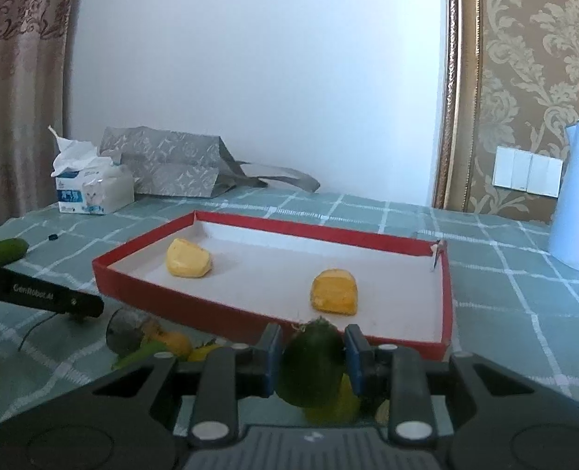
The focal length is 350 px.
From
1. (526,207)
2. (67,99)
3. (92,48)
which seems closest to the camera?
(526,207)

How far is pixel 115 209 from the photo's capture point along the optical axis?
22.51 inches

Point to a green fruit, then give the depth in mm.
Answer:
(311,368), 127 mm

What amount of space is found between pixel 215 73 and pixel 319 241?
27.21 inches

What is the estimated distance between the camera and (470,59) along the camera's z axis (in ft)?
1.955

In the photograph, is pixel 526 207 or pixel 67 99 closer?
pixel 526 207

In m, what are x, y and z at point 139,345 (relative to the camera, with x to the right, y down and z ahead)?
(-0.100, 0.072, 0.208)

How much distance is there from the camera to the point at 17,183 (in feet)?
3.021

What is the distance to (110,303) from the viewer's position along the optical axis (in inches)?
11.61

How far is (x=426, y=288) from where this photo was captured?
0.329 metres

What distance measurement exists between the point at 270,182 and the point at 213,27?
51.2 centimetres

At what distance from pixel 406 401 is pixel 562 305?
36.7cm

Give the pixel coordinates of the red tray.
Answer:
(248, 308)

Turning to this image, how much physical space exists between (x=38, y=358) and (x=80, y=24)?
130.2 centimetres

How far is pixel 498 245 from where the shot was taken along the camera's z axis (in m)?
0.467

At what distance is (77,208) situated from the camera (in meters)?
0.555

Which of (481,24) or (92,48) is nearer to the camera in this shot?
(481,24)

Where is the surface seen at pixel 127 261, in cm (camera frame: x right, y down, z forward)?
(-17.5, 2.7, 34.7)

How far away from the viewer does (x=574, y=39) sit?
0.495m
